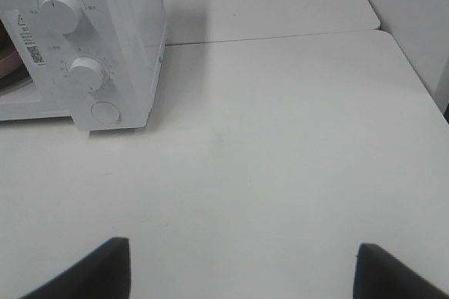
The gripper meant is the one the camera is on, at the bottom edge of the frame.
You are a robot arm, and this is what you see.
the microwave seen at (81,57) left-right relation to gripper - Left
gripper approach distance the microwave - 0.369m
gripper line to the microwave, vertical (wrist cam) - 0.036m up
